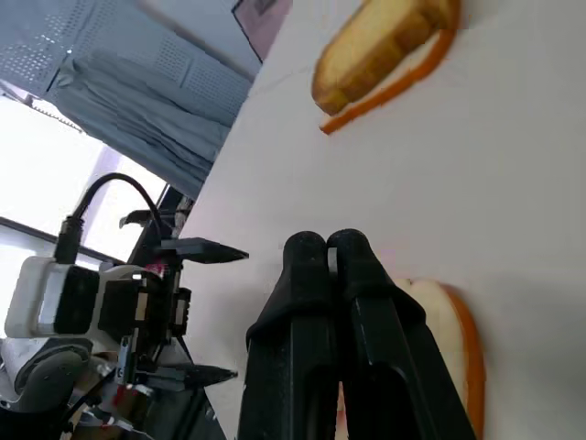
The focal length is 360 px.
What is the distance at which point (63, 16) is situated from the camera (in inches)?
51.39

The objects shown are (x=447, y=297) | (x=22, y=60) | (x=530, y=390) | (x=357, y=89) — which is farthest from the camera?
(x=22, y=60)

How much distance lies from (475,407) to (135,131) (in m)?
1.566

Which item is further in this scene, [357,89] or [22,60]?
[22,60]

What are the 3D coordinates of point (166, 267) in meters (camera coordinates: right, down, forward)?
(-0.093, 0.035, 0.274)

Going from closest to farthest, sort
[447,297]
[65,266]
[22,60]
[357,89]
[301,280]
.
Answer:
1. [301,280]
2. [447,297]
3. [65,266]
4. [357,89]
5. [22,60]

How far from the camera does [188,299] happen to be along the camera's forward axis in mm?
287

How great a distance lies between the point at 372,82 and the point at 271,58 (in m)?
0.416

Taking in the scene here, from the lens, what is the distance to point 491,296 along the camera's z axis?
0.158 m

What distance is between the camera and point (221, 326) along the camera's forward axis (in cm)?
35.4

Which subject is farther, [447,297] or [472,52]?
[472,52]

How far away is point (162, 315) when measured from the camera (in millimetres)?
267

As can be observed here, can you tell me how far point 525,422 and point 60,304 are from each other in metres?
0.234

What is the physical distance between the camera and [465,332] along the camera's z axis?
149mm

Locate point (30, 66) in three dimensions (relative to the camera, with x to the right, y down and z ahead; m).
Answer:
(-0.931, -0.560, 1.280)

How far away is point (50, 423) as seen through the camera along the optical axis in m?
0.299

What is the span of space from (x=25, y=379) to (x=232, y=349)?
0.161 meters

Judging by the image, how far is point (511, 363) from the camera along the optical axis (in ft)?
0.462

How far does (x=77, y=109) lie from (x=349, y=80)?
4.586 ft

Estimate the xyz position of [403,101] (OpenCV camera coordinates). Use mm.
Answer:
(86, -90, 268)

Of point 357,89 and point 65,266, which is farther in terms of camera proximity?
point 357,89

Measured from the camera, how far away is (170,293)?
27.1cm

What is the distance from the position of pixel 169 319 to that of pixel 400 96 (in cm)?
24.3
